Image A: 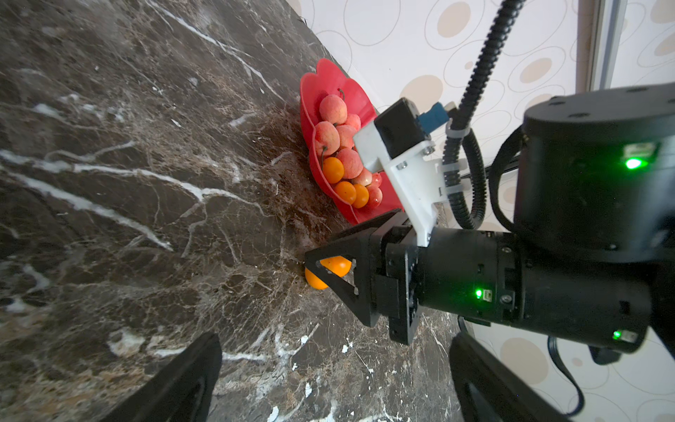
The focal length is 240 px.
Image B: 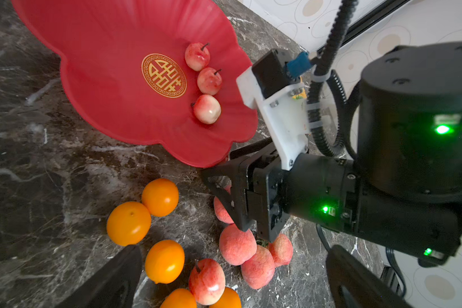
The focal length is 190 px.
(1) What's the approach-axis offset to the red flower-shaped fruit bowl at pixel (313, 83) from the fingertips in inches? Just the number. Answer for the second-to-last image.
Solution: 10.5
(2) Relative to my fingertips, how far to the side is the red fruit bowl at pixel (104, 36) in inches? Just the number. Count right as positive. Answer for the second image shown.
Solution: -5.5
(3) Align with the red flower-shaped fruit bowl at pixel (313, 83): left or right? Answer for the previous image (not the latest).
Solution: left
